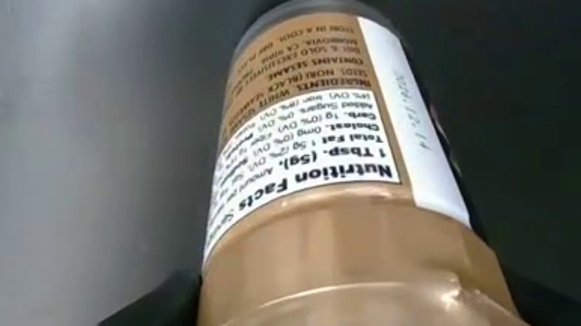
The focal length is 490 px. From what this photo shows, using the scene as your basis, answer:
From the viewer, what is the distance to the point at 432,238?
0.081m

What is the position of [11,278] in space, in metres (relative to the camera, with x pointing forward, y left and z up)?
(0.204, 0.118, -0.049)

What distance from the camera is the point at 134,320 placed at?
0.074 meters

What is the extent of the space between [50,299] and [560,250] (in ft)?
0.822

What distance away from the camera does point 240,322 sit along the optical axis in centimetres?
7.6

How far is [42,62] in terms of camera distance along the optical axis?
168 mm

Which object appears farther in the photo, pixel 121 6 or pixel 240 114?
pixel 121 6

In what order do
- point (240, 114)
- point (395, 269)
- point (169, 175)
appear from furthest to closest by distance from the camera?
point (169, 175), point (240, 114), point (395, 269)

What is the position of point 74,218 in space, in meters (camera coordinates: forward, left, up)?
(0.196, 0.087, -0.023)

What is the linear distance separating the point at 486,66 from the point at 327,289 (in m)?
0.152

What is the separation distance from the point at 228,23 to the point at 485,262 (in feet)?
0.405

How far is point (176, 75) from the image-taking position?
177 mm

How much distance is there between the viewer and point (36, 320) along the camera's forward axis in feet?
0.707

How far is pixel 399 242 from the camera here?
79 mm

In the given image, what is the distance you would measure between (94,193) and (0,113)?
43 mm

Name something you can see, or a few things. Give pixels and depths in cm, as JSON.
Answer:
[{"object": "brown-lidded spice jar", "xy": [330, 188], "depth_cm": 8.6}]

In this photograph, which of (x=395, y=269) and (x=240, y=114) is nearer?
(x=395, y=269)

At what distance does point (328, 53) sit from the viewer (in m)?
0.116
